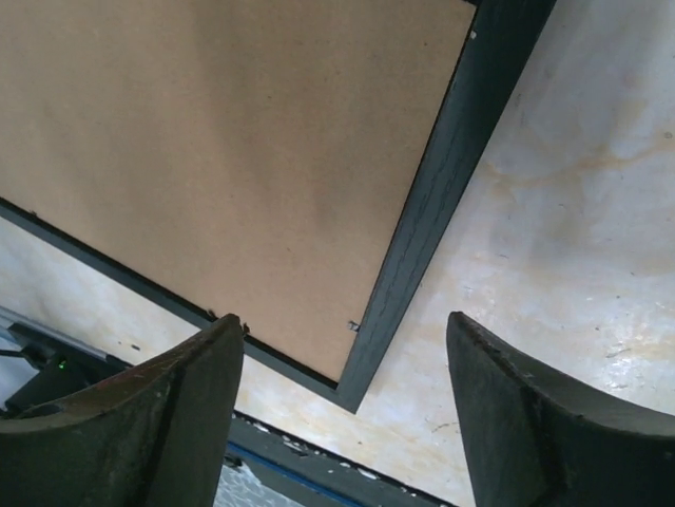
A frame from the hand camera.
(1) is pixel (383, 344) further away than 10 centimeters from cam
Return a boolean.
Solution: True
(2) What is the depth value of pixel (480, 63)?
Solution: Its depth is about 12.1 centimeters.
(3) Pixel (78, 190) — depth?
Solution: Around 25.8 centimeters.
